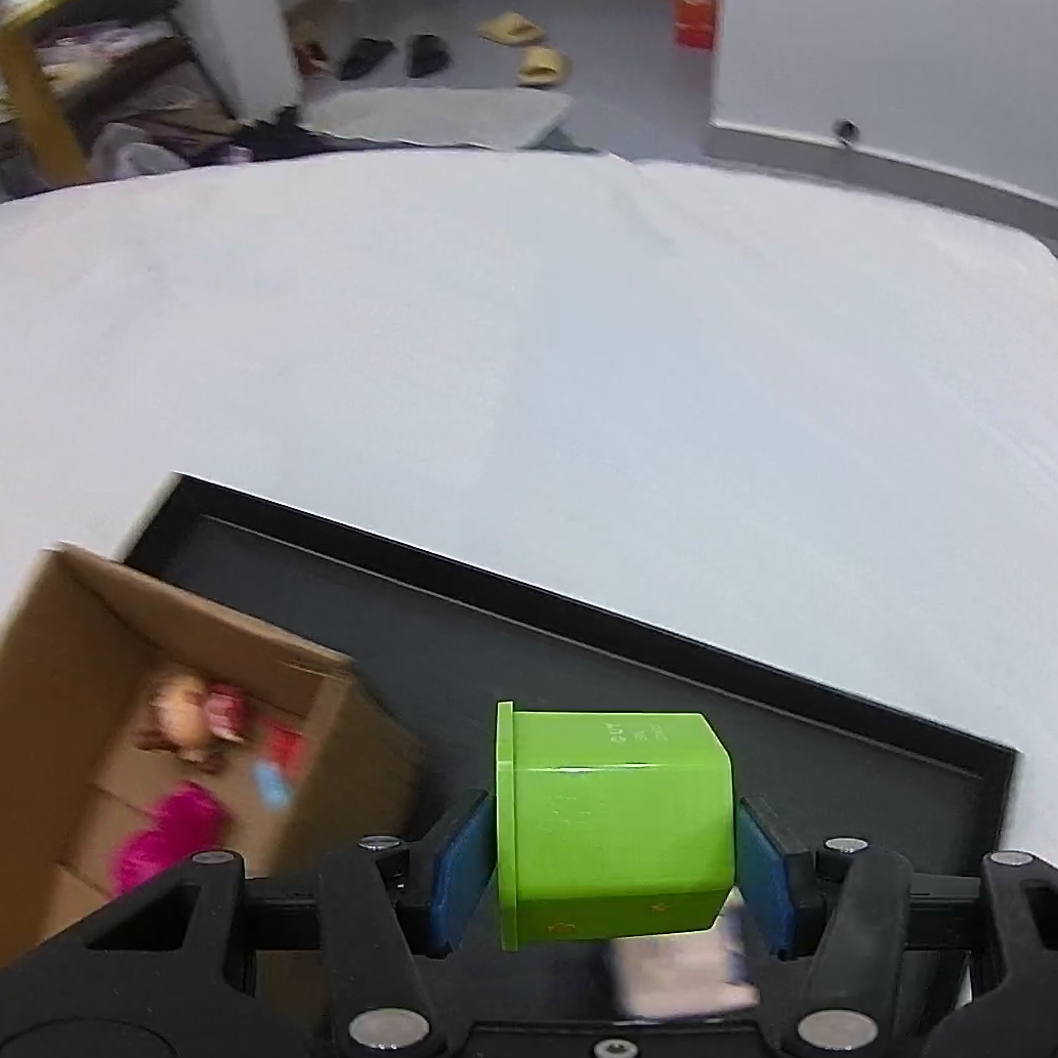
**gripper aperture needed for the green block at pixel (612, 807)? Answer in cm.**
4.0 cm.

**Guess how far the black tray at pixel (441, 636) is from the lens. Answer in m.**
0.333 m.

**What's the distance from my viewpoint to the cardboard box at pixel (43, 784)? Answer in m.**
0.261 m.

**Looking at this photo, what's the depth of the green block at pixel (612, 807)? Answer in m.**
0.124 m.

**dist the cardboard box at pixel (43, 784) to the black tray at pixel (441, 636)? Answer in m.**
0.200 m.

